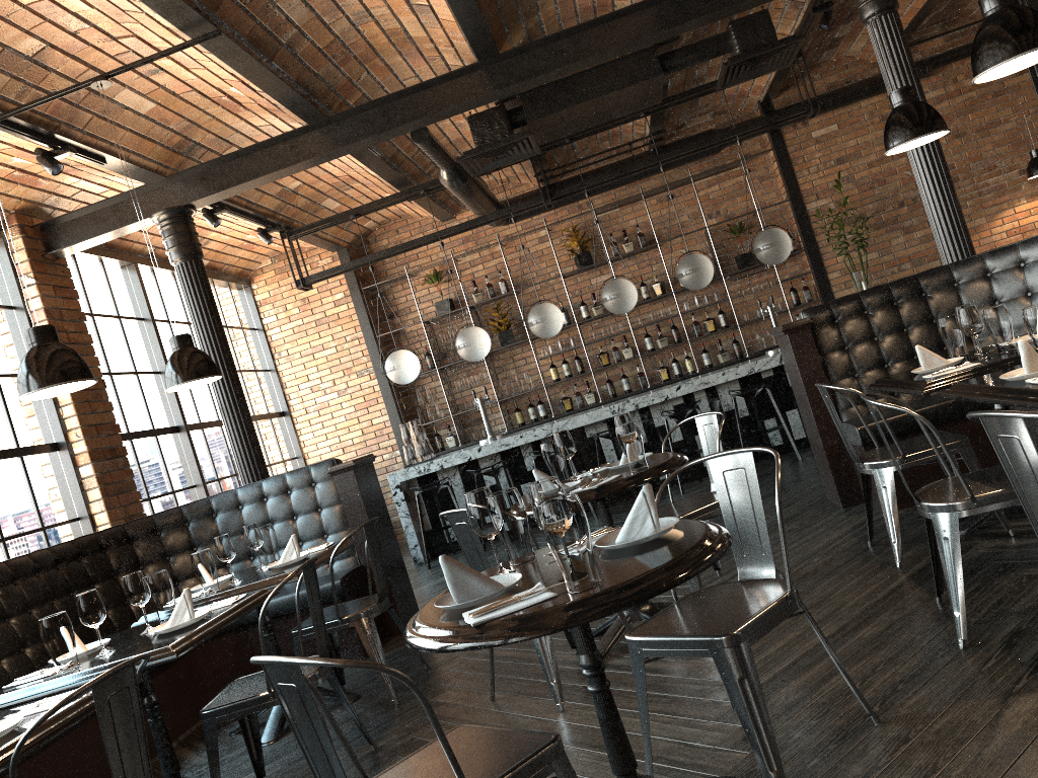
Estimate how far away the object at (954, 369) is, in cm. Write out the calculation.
Endpoints: (921, 378), (982, 362)
True size ≈ 27.2 cm
Size in pixels = √((982 - 921)² + (378 - 362)²) = 63 px
Focal length ≈ 900 px
Distance from the camera = focal length · true size / size in pixels = 900 · 27.2 / 63 = 388.6 cm
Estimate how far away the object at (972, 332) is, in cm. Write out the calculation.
Endpoints: (963, 305), (983, 360)
True size ≈ 27.3 cm
Size in pixels = √((983 - 963)² + (360 - 305)²) = 59 px
Distance from the camera = focal length · true size / size in pixels = 900 · 27.3 / 59 = 416.4 cm
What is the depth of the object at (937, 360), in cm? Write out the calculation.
Endpoints: (916, 355), (964, 360)
True size ≈ 22.2 cm
Size in pixels = √((964 - 916)² + (360 - 355)²) = 48 px
Distance from the camera = focal length · true size / size in pixels = 900 · 22.2 / 48 = 416.2 cm
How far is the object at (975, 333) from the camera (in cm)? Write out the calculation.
Endpoints: (957, 306), (986, 359)
True size ≈ 26.4 cm
Size in pixels = √((986 - 957)² + (359 - 306)²) = 60 px
Distance from the camera = focal length · true size / size in pixels = 900 · 26.4 / 60 = 396.0 cm
